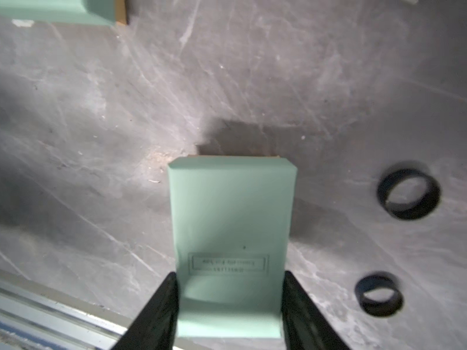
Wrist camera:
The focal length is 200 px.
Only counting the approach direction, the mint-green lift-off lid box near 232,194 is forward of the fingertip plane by 0.7 centimeters.
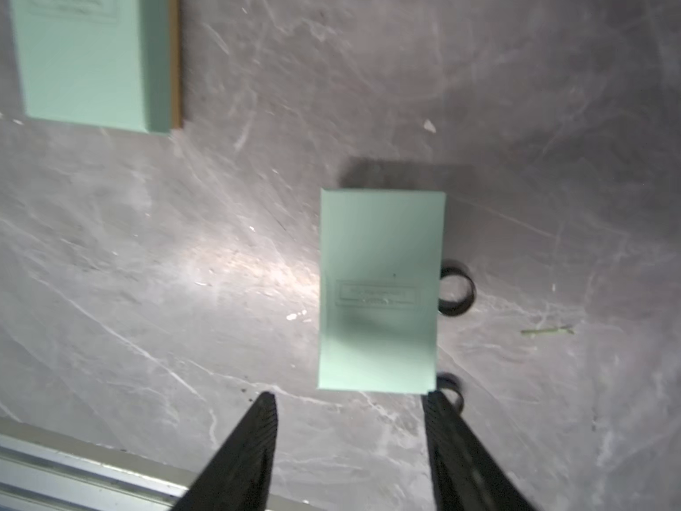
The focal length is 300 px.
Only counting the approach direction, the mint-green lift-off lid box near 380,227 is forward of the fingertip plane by 4.4 centimeters.
